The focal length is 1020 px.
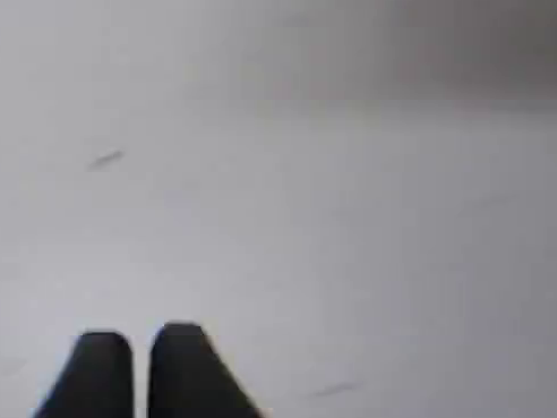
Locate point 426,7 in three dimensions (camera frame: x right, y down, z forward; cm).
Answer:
(3.5, -4.9, 25.4)

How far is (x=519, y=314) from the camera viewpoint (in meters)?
0.227

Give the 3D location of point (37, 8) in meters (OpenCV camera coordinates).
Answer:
(-0.068, -0.057, 0.284)

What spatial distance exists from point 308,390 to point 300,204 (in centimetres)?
4.3

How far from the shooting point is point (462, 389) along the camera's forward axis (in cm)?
22.5

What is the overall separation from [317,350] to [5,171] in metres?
0.097

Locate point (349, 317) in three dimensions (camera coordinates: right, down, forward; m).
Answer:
(0.015, 0.024, 0.234)

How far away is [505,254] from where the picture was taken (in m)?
0.232

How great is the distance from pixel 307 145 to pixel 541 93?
0.053 m

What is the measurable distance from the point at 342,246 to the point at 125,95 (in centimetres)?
7.1

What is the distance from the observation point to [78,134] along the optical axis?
0.264 metres

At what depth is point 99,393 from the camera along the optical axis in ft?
0.322

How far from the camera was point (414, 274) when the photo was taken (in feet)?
0.769

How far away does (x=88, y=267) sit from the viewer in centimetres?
25.2

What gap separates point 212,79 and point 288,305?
6.2 centimetres

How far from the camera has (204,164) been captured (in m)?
0.253

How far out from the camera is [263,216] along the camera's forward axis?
0.245m

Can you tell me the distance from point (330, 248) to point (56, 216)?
72 millimetres
